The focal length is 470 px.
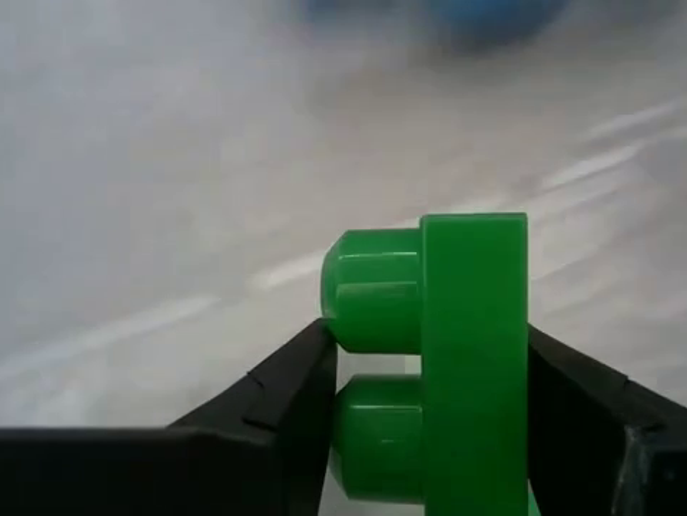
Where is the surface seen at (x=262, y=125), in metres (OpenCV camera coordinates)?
(-0.034, -0.056, 0.199)

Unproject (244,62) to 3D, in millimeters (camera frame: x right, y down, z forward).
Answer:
(-43, -86, 205)

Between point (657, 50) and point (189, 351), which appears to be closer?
point (189, 351)

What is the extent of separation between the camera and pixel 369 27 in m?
0.21

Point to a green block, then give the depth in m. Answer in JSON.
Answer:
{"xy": [474, 360], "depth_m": 0.080}

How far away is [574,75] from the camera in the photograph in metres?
0.21

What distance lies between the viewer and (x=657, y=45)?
0.22m

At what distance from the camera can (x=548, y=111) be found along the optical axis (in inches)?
8.20

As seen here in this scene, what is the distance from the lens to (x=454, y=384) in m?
0.08

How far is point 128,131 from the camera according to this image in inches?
7.70

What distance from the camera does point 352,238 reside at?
9.8cm

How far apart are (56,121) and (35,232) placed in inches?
1.89

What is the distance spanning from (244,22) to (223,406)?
0.634 feet

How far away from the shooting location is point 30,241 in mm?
183

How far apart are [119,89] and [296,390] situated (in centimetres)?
18.0

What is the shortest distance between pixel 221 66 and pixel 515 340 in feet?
0.59

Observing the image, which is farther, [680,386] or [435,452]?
[680,386]

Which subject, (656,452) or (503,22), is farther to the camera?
(503,22)
